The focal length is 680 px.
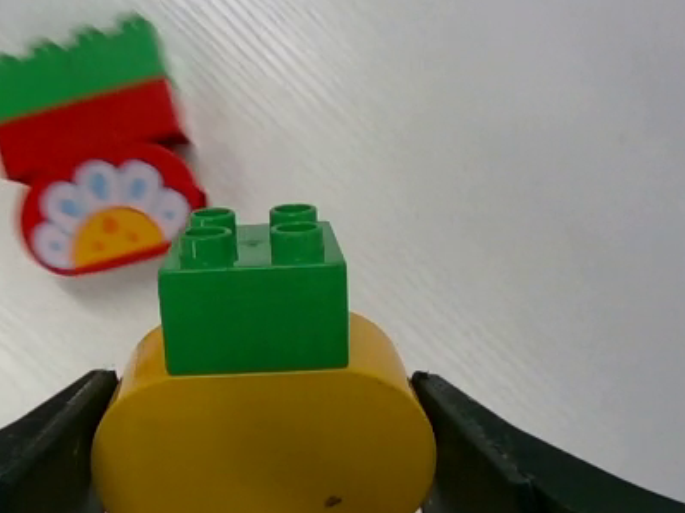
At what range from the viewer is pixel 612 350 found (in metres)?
0.270

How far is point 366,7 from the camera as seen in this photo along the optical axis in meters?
0.259

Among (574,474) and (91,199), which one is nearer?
(574,474)

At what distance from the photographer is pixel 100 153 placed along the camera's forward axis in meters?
0.220

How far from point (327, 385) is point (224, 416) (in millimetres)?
17

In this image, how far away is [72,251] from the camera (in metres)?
0.219

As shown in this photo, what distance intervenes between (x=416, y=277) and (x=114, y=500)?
0.170 m

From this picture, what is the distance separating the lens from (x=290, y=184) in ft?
0.843

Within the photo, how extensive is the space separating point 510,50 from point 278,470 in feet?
0.667

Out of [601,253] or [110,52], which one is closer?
[110,52]

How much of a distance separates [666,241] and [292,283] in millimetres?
213

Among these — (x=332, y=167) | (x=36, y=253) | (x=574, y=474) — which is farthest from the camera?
(x=332, y=167)

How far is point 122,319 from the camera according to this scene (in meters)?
0.252

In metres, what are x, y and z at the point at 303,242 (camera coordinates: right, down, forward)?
(-0.006, -0.002, 0.107)

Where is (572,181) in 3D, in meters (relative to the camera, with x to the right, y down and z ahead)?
(0.085, -0.028, 0.267)

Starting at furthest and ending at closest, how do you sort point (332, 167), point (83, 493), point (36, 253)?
point (332, 167), point (36, 253), point (83, 493)

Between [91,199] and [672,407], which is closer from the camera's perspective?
[91,199]

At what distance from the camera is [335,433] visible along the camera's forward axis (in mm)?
110

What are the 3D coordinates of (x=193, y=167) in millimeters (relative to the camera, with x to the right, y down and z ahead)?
(-57, -34, 253)

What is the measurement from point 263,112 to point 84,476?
6.69 inches

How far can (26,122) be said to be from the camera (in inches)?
8.56

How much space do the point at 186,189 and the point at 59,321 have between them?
3.08 inches

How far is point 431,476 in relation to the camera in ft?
0.378
